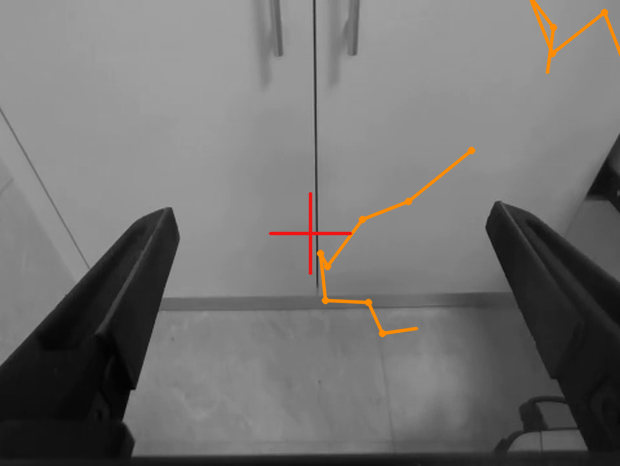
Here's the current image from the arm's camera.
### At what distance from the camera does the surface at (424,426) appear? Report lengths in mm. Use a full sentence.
The camera sees the surface at (424,426) at a depth of 756 mm.

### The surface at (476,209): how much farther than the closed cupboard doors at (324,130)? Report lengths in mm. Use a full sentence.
Depth-wise, the surface at (476,209) exceeds the closed cupboard doors at (324,130) by 101 mm.

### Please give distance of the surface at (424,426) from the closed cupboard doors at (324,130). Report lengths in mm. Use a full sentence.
The direct distance between the surface at (424,426) and the closed cupboard doors at (324,130) works out to 558 mm.

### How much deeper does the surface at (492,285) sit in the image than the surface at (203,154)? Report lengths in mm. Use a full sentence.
The difference in camera distance, the surface at (492,285) minus the surface at (203,154), is 216 mm.

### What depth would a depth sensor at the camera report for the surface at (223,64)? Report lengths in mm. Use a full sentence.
The camera sees the surface at (223,64) at a depth of 494 mm.

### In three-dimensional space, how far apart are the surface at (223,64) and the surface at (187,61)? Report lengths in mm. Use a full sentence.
The actual distance between the surface at (223,64) and the surface at (187,61) is close to 42 mm.

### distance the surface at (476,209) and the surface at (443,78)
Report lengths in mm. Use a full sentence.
The surface at (476,209) and the surface at (443,78) are 234 mm apart.

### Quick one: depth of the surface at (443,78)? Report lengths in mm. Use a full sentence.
In camera coordinates, the surface at (443,78) has a depth of 509 mm.

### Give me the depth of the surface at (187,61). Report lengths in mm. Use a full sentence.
From where the picture was taken, the surface at (187,61) is about 491 mm away.

